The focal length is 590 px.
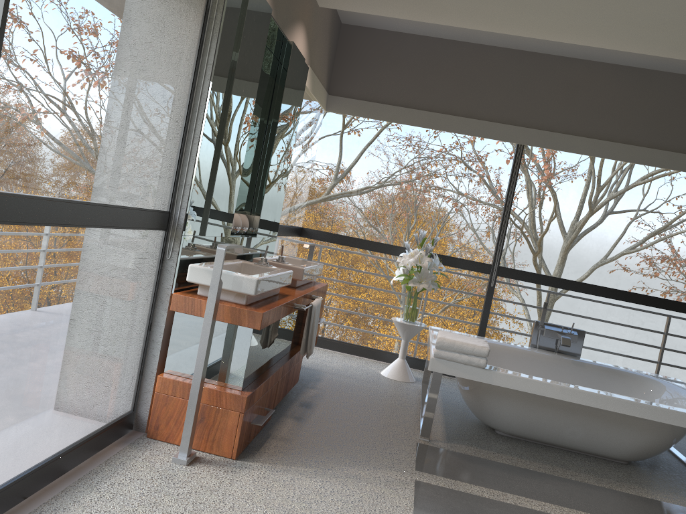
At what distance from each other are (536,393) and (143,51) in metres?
4.46

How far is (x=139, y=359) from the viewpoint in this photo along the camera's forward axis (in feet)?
15.9

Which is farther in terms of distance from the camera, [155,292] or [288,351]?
[288,351]

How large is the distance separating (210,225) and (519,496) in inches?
82.8

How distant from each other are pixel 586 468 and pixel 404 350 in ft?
5.75

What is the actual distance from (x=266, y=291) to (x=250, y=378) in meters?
0.44

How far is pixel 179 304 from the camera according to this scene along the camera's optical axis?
2802 mm

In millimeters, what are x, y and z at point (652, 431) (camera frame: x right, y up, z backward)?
(1886, -1098, -3615)

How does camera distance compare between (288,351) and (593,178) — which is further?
(593,178)

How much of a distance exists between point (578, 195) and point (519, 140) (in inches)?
80.2

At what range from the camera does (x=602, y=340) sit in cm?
666

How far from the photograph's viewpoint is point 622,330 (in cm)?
670

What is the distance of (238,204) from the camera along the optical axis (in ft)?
13.2

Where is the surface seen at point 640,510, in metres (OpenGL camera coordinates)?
(1.57, -1.37, -3.13)

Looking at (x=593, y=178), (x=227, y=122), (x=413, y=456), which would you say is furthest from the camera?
(x=593, y=178)

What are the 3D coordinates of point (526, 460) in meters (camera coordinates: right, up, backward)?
(1.10, -1.26, -3.56)

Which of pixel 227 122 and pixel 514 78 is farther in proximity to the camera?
pixel 514 78

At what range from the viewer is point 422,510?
264 cm

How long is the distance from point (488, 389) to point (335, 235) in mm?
2279

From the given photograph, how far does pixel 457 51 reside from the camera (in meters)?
5.34

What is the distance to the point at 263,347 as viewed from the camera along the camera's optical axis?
3102 millimetres

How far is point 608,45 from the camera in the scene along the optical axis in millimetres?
4202

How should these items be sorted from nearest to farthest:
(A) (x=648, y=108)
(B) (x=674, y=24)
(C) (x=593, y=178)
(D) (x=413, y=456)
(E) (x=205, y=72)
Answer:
(E) (x=205, y=72) < (D) (x=413, y=456) < (B) (x=674, y=24) < (A) (x=648, y=108) < (C) (x=593, y=178)
